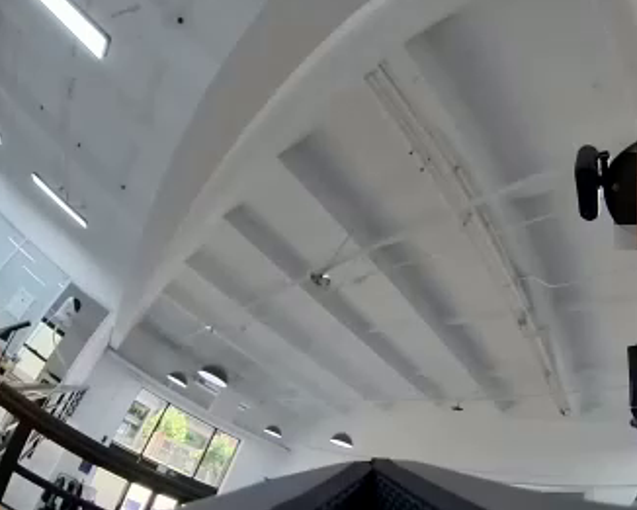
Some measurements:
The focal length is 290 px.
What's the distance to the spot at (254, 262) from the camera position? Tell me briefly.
Estimated at 4.51 m.
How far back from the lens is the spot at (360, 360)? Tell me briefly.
Estimated at 5.31 m.
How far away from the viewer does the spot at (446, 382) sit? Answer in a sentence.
The depth is 4.77 m.
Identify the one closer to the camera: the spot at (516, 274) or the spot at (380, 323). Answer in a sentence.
It's the spot at (516, 274).
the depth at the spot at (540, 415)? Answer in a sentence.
That's 3.75 m.
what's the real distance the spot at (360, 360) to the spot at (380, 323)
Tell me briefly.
Roughly 1.34 m in a straight line.
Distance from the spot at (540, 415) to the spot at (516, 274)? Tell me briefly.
3.58 m or so.
